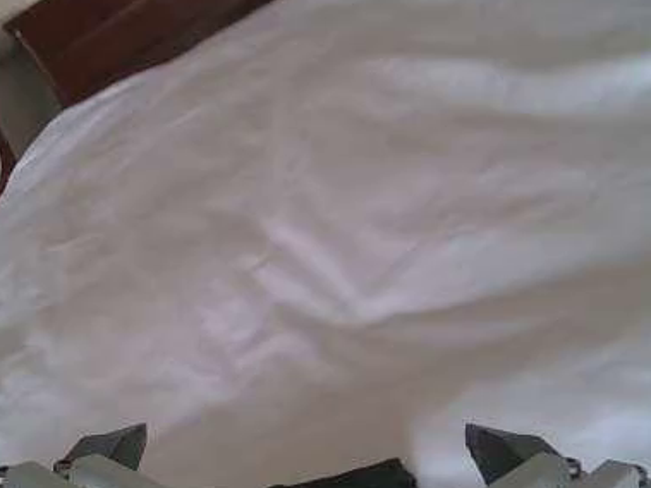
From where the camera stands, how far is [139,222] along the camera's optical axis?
77.9 cm

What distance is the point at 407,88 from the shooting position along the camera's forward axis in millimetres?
691

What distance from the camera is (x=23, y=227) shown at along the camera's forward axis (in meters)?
0.99

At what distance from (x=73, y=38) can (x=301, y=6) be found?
1975 millimetres

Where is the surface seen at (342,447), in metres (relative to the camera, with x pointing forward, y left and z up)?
(0.369, -0.009, -0.113)

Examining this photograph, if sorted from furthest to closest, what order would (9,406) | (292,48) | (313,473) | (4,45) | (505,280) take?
1. (4,45)
2. (292,48)
3. (9,406)
4. (505,280)
5. (313,473)

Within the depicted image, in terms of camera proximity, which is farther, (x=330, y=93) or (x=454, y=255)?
(x=330, y=93)

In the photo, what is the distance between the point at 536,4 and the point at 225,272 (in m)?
0.42

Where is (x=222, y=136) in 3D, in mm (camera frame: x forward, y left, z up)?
(877, 134, 138)

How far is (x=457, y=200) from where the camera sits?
1.664 ft

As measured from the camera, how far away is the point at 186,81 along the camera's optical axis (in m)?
1.22

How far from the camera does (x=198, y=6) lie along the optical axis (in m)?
2.88

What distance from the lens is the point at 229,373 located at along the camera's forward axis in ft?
1.60

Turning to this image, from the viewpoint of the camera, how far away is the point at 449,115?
2.003ft

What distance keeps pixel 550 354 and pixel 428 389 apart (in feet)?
0.22

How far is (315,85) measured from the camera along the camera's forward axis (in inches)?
32.52

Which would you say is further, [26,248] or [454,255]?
[26,248]

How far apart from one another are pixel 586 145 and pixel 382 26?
0.48 meters

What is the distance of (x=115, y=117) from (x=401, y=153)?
33.69 inches

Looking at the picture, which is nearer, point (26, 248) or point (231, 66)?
point (26, 248)

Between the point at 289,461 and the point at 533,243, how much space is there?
20.3cm

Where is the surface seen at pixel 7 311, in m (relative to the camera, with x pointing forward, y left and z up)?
(0.751, 0.368, -0.079)

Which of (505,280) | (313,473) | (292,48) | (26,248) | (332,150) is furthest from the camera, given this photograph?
(292,48)
